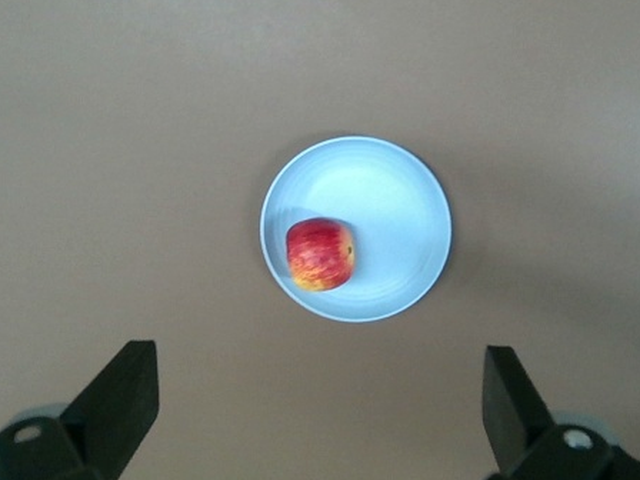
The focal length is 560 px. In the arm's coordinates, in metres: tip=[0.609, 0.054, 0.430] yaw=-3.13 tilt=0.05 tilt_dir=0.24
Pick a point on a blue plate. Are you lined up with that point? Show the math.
Blue plate: at (366, 183)
Going straight down, the gripper lands at: (366, 187)
Offset right in the image ≈ 0.000 m
Offset up in the image ≈ 0.004 m
Image right, in the arm's axes = (cos(yaw), sin(yaw)) = (cos(-3.13), sin(-3.13)) = (-1.000, -0.012)
Image up, in the arm's axes = (-sin(yaw), cos(yaw)) = (0.012, -1.000)
Move = offset right * image right + offset up * image up = 0.000 * (-1.000, -0.012) + 0.004 * (0.012, -1.000) = (0.000, -0.004) m
New position = tip + move = (0.609, 0.054) + (0.000, -0.004) = (0.609, 0.050) m
Distance to move = sqrt(0.000^2 + (-0.004)^2) = 0.004 m
Lined up (within 0.02 m)? 0.004 < 0.02, so yes
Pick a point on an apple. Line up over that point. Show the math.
Apple: at (320, 245)
Going straight down, the gripper lands at: (366, 187)
Offset right in the image ≈ -0.044 m
Offset up in the image ≈ -0.048 m
Image right, in the arm's axes = (cos(yaw), sin(yaw)) = (cos(-3.13), sin(-3.13)) = (-1.000, -0.012)
Image up, in the arm's axes = (-sin(yaw), cos(yaw)) = (0.012, -1.000)
Move = offset right * image right + offset up * image up = -0.044 * (-1.000, -0.012) + (-0.048) * (0.012, -1.000) = (0.043, 0.049) m
New position = tip + move = (0.609, 0.054) + (0.043, 0.049) = (0.652, 0.103) m
Distance to move = sqrt(0.043^2 + 0.049^2) = 0.065 m
Lined up before moving (within 0.02 m)? 0.065 >= 0.02, so no
